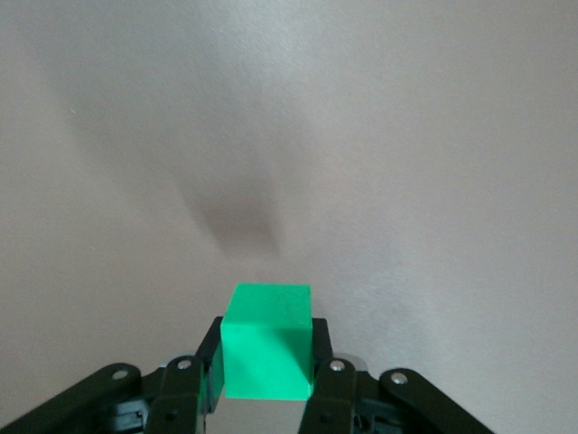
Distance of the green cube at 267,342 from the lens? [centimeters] That's 12.9 cm.
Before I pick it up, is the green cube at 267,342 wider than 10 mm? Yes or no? Yes.
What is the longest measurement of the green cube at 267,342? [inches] 1.9 in, roughly.
